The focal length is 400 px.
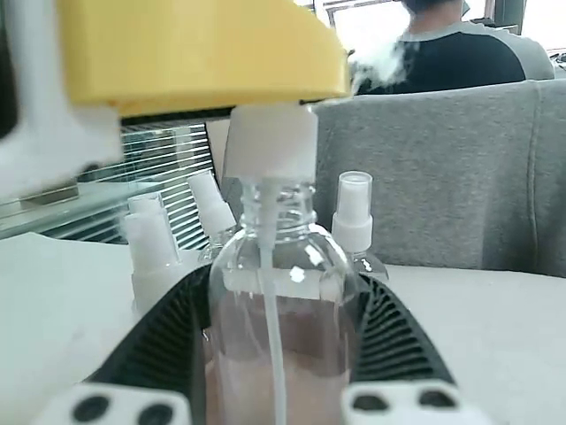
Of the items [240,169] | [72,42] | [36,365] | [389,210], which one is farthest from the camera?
[389,210]

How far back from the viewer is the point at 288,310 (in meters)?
0.111

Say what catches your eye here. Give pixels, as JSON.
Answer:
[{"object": "clear bottle", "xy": [279, 310]}]

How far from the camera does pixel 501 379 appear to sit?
321mm

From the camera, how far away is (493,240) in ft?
1.691

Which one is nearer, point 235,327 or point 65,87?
point 65,87

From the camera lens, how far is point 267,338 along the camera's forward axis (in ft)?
0.373

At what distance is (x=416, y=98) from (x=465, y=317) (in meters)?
0.254

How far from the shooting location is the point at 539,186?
471mm

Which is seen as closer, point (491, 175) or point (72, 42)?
point (72, 42)

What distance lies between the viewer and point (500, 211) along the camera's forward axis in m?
0.497

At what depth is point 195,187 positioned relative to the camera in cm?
28.3

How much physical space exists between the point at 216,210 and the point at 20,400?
246 mm

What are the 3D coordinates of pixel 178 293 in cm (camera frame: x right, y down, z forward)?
(-3.1, 2.3, 11.3)

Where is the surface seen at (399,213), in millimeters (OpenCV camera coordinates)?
(145, 2, 523)

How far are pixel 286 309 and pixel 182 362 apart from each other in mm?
31

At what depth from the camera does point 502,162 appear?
0.473 meters

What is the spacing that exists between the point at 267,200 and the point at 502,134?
44.6cm
